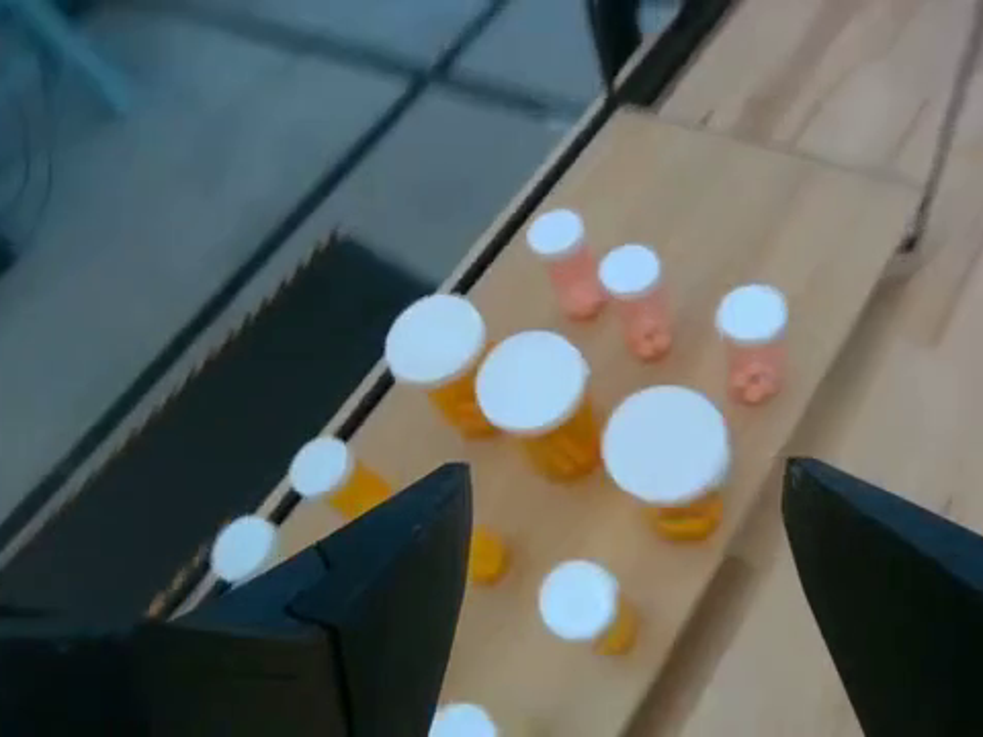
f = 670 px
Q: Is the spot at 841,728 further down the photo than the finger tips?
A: Yes.
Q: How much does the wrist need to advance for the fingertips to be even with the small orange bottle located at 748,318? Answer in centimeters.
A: The small orange bottle located at 748,318: 16.2cm.
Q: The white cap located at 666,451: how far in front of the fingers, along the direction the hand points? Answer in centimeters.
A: 12.1cm or so.
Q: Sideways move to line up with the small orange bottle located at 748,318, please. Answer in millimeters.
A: Looks like 63mm right.
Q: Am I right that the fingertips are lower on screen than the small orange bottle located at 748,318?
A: Yes.
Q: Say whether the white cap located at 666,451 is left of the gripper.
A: no
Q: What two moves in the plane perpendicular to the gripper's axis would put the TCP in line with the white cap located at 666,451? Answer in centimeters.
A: The gripper should go 2.6cm right and 5.3cm down.
